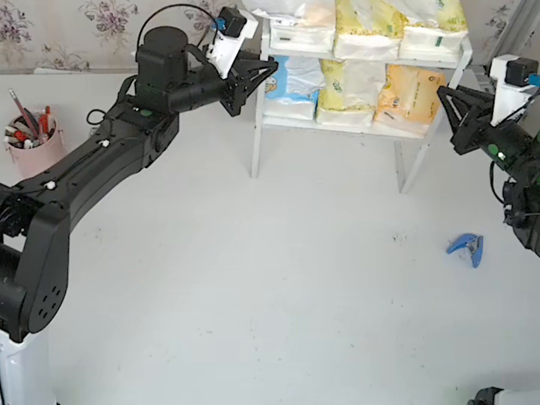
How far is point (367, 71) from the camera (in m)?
0.946
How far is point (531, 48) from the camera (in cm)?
116.7
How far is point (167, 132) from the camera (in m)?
0.695
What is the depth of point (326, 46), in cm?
77.6
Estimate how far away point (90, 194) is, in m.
0.577
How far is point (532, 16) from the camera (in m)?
1.131
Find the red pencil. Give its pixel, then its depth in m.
(26, 112), 0.994 m
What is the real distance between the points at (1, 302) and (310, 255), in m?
0.562
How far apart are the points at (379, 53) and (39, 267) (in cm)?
53.0
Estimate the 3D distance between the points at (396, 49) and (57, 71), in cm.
78.3
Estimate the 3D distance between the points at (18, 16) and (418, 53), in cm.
80.9
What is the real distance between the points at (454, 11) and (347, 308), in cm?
48.9
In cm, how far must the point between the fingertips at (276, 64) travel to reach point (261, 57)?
3.4
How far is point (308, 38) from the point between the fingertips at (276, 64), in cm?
7.5
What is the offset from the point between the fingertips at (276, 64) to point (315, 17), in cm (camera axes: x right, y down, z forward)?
4.9, -6.1, -5.4
